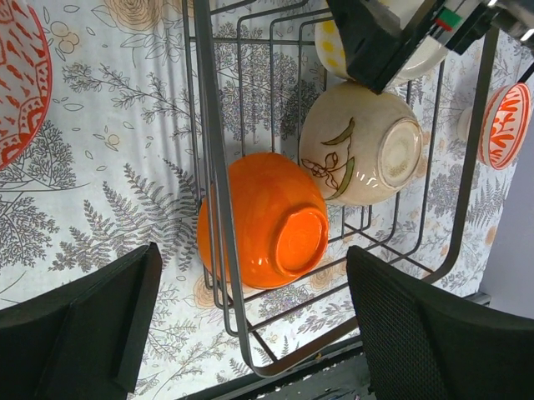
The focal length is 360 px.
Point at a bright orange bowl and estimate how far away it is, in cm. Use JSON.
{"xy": [269, 218], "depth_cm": 24.8}
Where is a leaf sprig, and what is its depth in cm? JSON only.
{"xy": [350, 171], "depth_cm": 29.1}
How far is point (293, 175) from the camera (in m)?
0.271
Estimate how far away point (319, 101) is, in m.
0.307
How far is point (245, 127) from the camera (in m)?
0.307
